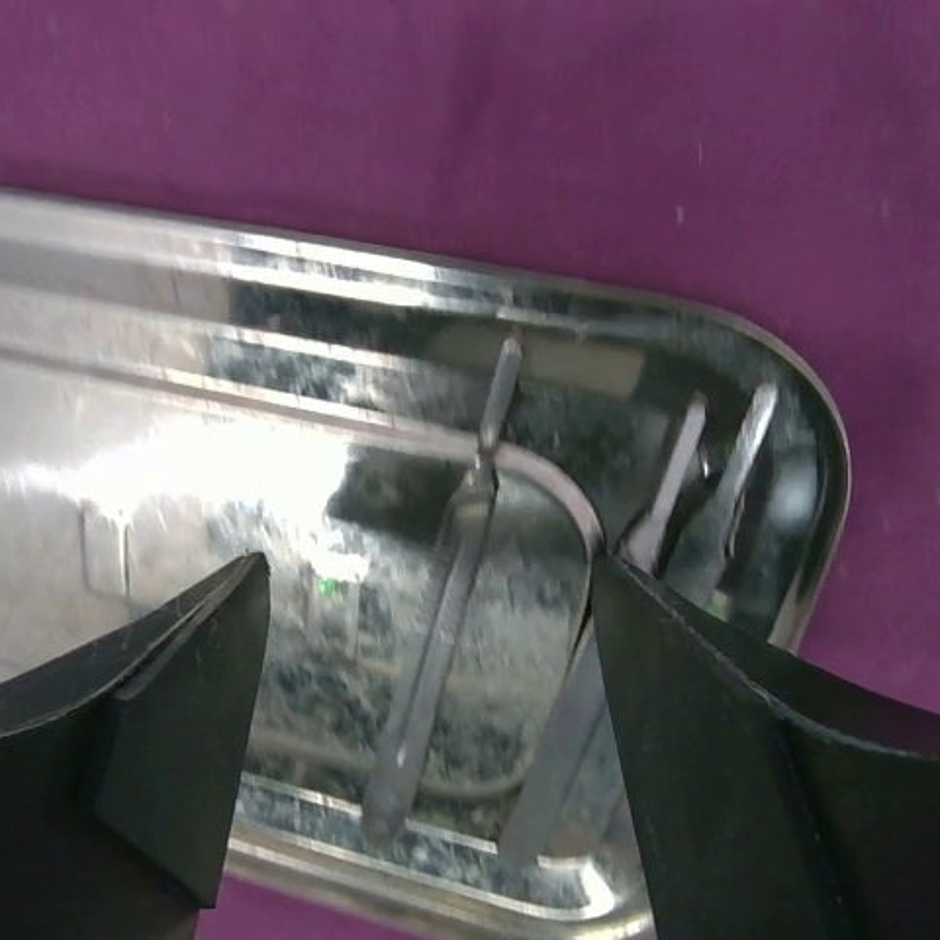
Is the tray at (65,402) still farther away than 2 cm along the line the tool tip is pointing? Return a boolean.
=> True
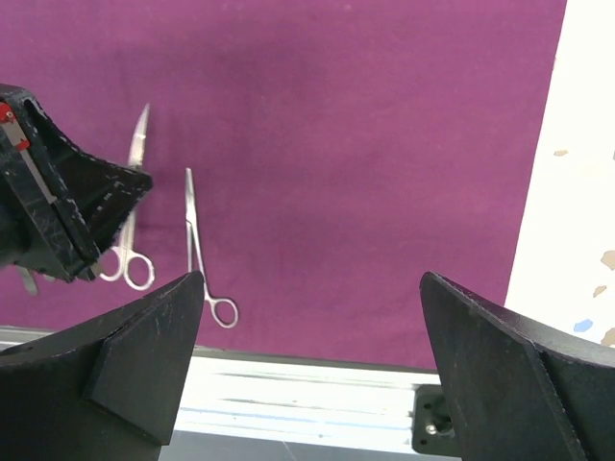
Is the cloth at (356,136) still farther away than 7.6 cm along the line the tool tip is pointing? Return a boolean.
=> True
